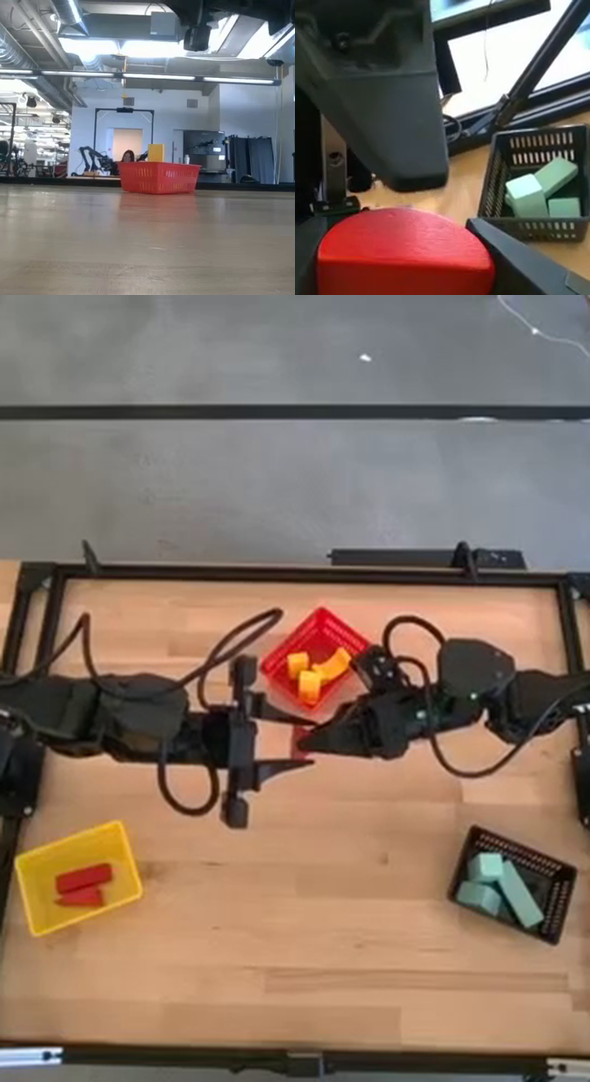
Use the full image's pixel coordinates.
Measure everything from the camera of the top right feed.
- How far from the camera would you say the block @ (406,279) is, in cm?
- Roughly 8.3 centimetres from the viewpoint.
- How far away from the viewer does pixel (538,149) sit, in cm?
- 53.9 centimetres or so.
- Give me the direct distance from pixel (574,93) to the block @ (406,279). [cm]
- It comes to 59.9 centimetres.
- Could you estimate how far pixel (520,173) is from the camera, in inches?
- That's 21.6 inches.
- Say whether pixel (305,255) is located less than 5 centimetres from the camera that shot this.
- No.
